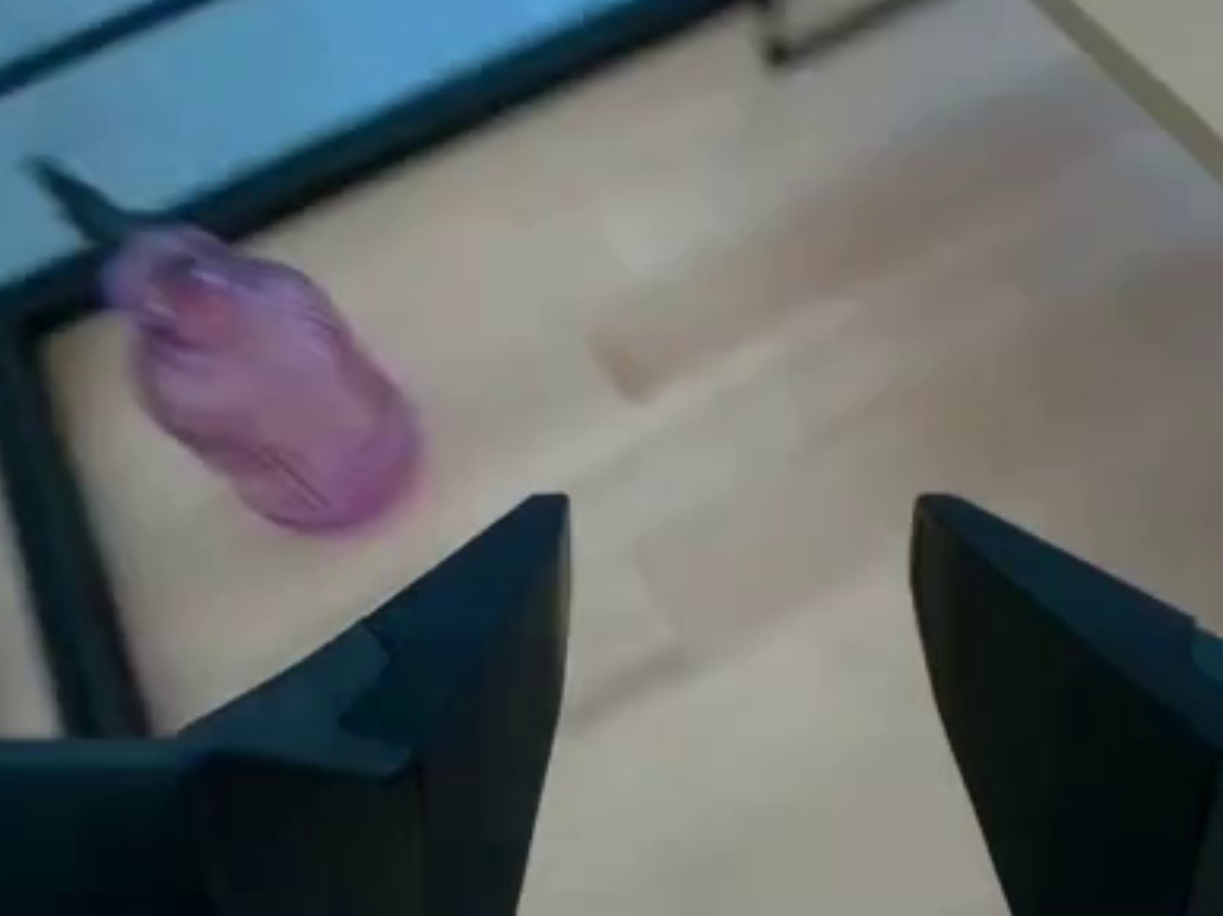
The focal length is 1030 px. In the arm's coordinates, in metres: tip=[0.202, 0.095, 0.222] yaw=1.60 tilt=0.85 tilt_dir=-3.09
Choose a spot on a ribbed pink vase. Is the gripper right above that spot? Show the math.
Ribbed pink vase: pixel (270, 394)
Going straight down, the gripper lands at: (701, 784)
Gap right in the image ≈ -0.120 m
Gap up in the image ≈ 0.094 m
Image right, in the arm's axes = (cos(yaw), sin(yaw)) = (cos(1.60), sin(1.60)) = (-0.029, 1.000)
Image up, in the arm's axes = (-sin(yaw), cos(yaw)) = (-1.000, -0.029)
Move = gap right × image right + gap up × image up = -0.120 × (-0.029, 1.000) + 0.094 × (-1.000, -0.029) = (-0.091, -0.123) m
Target = tip + move = (0.202, 0.095) + (-0.091, -0.123) = (0.111, -0.028) m
Distance to move = √((-0.091)² + (-0.123)²) = 0.153 m
Lined up (within 0.02 m)? 0.153 ≥ 0.02, so no
